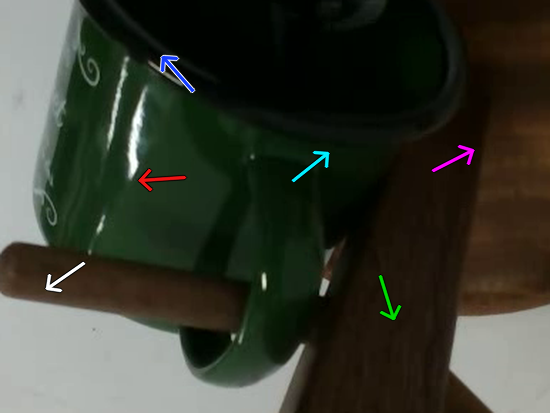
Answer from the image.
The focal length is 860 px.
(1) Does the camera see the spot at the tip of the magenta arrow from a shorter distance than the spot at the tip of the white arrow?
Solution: no
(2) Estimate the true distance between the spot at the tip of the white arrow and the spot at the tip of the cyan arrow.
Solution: roughly 0.054 m
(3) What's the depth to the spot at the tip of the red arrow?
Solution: roughly 0.167 m
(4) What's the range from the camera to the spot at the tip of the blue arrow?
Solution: roughly 0.151 m
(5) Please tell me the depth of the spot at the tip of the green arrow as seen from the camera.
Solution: roughly 0.141 m
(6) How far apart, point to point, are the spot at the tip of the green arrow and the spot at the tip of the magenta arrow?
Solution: roughly 0.067 m
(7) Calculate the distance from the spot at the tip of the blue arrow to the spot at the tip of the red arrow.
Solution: roughly 0.027 m
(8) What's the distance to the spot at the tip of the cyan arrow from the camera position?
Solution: roughly 0.154 m
